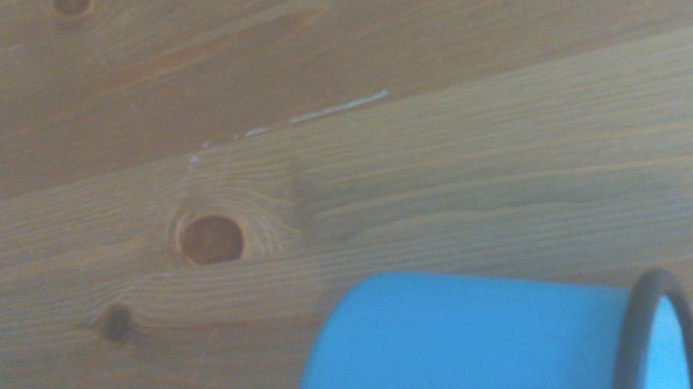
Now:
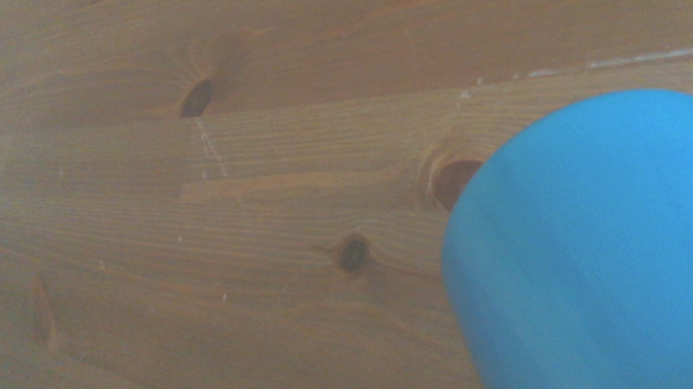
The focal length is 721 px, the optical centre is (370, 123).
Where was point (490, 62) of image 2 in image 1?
[212, 128]
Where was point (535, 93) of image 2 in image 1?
[254, 149]
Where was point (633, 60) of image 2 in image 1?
[323, 112]
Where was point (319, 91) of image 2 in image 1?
[54, 175]
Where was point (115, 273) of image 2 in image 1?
out of view
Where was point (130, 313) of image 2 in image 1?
out of view
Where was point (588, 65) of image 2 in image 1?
[291, 120]
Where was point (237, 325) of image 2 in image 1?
out of view
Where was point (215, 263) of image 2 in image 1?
out of view
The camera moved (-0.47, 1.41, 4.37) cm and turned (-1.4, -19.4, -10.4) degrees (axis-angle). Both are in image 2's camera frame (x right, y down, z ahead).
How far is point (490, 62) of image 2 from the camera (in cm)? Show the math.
Match in image 1: (212, 128)
Lens distortion: small
With the camera's turn undone = (212, 128) rotated by (1.4, 19.4, 10.4) degrees = (461, 104)
Disparity in y = 104 - 62 = 42 px
Pixels from centre = 104 - 123 = -19 px
Depth = (focal length * move down - pixels from centre * move ahead) / disparity = (721 * 1.41 - (-19) * 4.37) / 42 = (1016.61 - (-83.03)) / 42 = 1099.64 / 42 = 26.2 cm
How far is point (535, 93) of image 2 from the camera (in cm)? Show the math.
Match in image 1: (254, 149)
Lens distortion: small
With the camera's turn undone = (254, 149) rotated by (1.4, 19.4, 10.4) degrees = (498, 132)
Disparity in y = 132 - 93 = 39 px
Pixels from centre = 132 - 123 = 9 px
Depth = (focal length * move down - pixels from centre * move ahead) / disparity = (721 * 1.41 - 9 * 4.37) / 39 = (1016.61 - 39.33) / 39 = 977.28 / 39 = 25.1 cm
